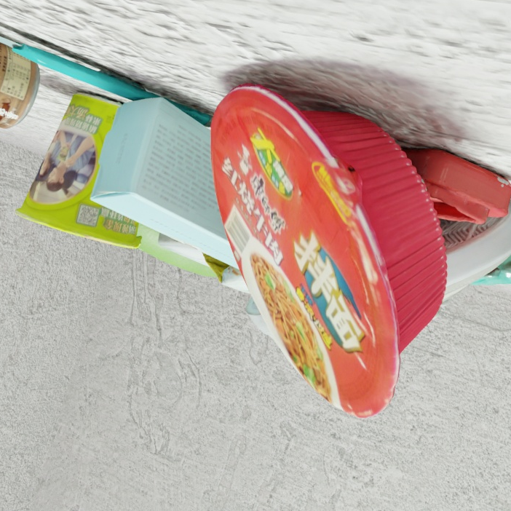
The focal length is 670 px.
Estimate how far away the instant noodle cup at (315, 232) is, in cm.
38.3
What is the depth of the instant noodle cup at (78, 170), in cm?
62.2
